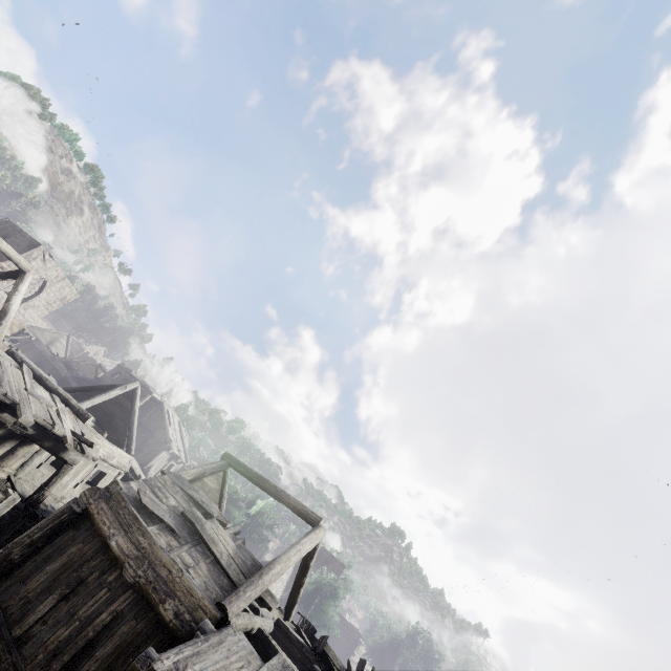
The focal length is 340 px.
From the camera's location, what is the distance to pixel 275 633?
1181 cm

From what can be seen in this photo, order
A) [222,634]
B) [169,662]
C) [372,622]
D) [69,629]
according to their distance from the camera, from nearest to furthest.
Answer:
1. [169,662]
2. [222,634]
3. [69,629]
4. [372,622]

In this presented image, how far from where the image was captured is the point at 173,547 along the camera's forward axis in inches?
330

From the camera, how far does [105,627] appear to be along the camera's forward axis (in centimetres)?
714

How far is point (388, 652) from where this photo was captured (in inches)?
1857

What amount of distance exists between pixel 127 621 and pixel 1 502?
367 cm

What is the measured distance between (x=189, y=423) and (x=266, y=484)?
246 ft

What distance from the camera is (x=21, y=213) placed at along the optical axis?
79.2 m

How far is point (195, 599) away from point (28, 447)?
9.83 metres

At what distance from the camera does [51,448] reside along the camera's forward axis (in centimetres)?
1309

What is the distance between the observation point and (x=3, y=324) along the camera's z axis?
43.3 feet

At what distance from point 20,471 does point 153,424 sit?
24.1 meters

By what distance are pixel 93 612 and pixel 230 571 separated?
2.86 meters

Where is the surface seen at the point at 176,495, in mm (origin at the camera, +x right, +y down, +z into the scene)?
(-4856, 4888, 10258)

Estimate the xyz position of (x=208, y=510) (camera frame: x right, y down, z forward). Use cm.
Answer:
(-388, 531, 1021)

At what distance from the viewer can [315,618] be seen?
35.7 meters

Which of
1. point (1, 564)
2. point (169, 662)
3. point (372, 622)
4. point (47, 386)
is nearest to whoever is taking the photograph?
point (169, 662)

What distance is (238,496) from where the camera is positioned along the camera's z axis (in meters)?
40.8

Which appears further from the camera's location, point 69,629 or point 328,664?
point 328,664

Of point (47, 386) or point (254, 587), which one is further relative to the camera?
point (47, 386)

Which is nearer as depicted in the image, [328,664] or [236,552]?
[236,552]

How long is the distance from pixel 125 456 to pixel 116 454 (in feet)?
1.96

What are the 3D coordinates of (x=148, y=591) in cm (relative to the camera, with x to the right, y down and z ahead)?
(-415, 568, 743)
